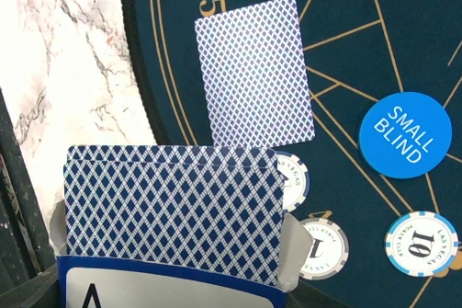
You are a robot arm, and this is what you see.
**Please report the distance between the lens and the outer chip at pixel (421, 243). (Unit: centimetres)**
around 21.6 cm

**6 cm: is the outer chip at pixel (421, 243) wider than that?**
no

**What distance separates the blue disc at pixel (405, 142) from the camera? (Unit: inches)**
around 8.3 in

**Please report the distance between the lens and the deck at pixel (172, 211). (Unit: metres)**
around 0.097 m

